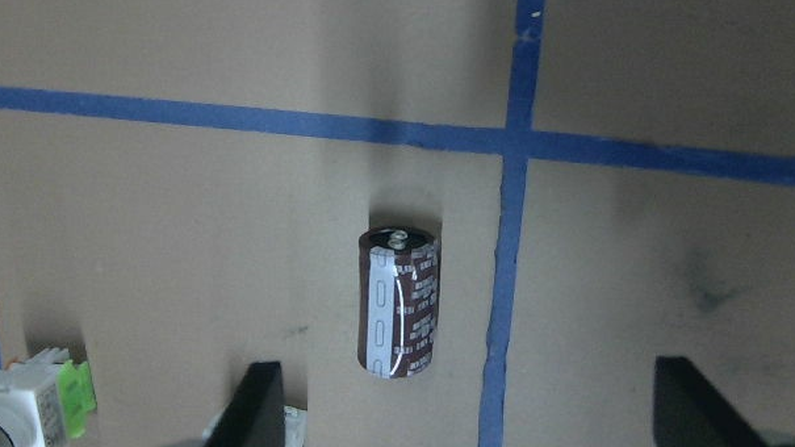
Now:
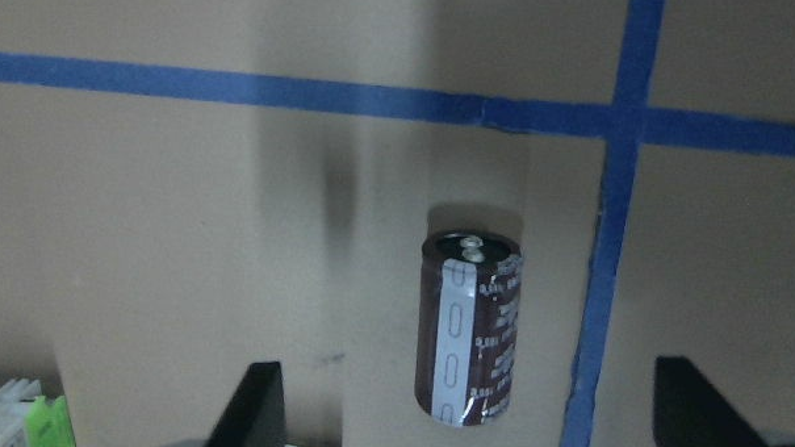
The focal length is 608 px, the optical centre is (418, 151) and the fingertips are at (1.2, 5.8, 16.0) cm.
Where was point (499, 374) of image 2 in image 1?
[418, 336]
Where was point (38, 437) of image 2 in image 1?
[67, 392]
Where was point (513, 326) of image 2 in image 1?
[429, 299]
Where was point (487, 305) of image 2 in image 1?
[404, 281]
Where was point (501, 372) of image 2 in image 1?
[419, 335]
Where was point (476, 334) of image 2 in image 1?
[396, 304]
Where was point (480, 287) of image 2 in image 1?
[398, 267]
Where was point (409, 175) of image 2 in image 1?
[354, 183]
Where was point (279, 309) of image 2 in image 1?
[256, 291]
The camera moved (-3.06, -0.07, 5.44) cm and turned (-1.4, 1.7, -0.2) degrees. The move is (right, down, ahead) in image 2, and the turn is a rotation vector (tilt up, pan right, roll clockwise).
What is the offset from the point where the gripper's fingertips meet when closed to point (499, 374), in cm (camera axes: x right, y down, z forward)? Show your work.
Same point in image 1: (418, 336)
Lens distortion: small
Corrected for the turn = (418, 336) rotated by (1.4, -1.7, 0.2) degrees = (399, 320)
Parallax in x = 399 - 499 = -100 px
Pixels from centre = 399 - 418 = -19 px
Depth = (focal length * move right - pixels from centre * move ahead) / parallax = (608 * (-3.06) - (-19) * 5.44) / (-100) = (-1860.48 - (-103.36)) / (-100) = -1757.12 / (-100) = 17.6 cm
Right of the camera = (x - centre x) * depth / focal length = (499 - 418) * 17.6 / 608 = 2.3 cm
Down from the camera = (y - centre y) * depth / focal length = (374 - 151) * 17.6 / 608 = 6.5 cm
Offset = (right, down, depth) - fingertips = (2.3, 6.5, 17.6) - (1.2, 5.8, 16.0) = (1.1, 0.7, 1.6) cm
Would closing now pinch that exact spot? maybe
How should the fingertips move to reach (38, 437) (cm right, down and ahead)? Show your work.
Same point in image 1: (67, 392)
Lens distortion: small
Corrected for the turn = (67, 392) rotated by (1.4, -1.7, 0.2) degrees = (45, 378)
Parallax in y = 378 - 437 = -59 px
Pixels from centre = 378 - 151 = 227 px
Depth = (focal length * move down - pixels from centre * move ahead) / parallax = (608 * (-0.07) - 227 * 5.44) / (-59) = (-42.56 - 1234.88) / (-59) = -1277.44 / (-59) = 21.7 cm
Right of the camera = (x - centre x) * depth / focal length = (38 - 418) * 21.7 / 608 = -13.6 cm
Down from the camera = (y - centre y) * depth / focal length = (437 - 151) * 21.7 / 608 = 10.2 cm
Offset = (right, down, depth) - fingertips = (-13.6, 10.2, 21.7) - (1.2, 5.8, 16.0) = (-14.8, 4.4, 5.7) cm
Would closing now pinch that exact spot? no
